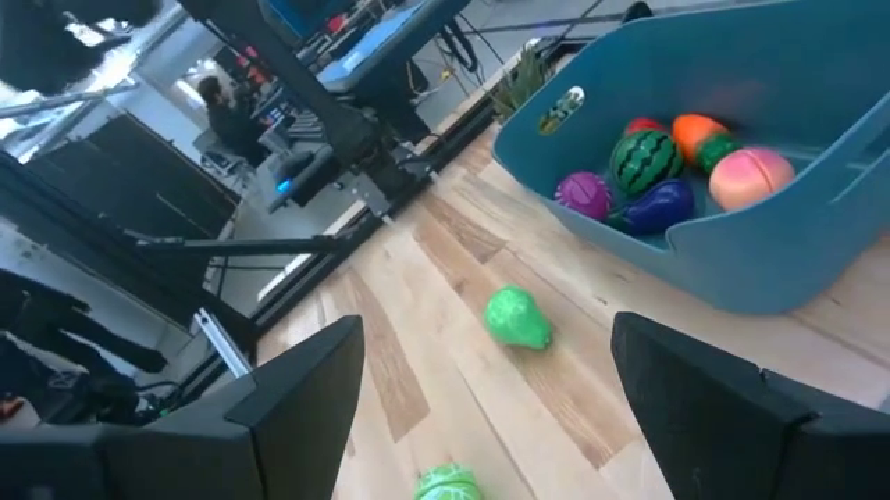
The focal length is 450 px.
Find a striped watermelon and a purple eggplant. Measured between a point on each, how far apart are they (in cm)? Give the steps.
Striped watermelon: at (647, 159), depth ≈ 39.0 cm
Purple eggplant: at (662, 207), depth ≈ 37.2 cm
Difference across the image ≈ 4.4 cm
Depth difference = 39.0 - 37.2 = 1.8 cm
Total distance = √(difference across the image² + depth difference²) = √(4.4² + 1.8²) = 4.8 cm
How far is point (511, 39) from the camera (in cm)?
369.1
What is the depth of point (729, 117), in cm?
39.6
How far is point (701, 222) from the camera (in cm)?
22.6
